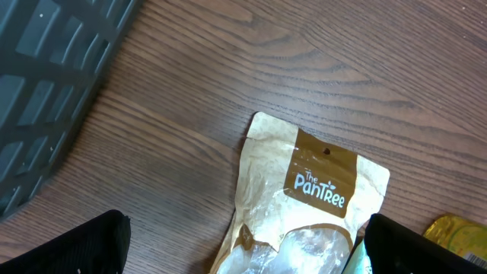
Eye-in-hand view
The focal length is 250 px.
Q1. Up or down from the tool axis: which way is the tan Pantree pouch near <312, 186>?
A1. It's down.

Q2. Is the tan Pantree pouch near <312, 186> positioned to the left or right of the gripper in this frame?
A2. Going by the photo, right.

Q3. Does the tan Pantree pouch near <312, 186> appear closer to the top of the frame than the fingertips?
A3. Yes.

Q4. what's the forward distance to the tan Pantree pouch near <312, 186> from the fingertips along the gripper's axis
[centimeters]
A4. 10.3 cm more.

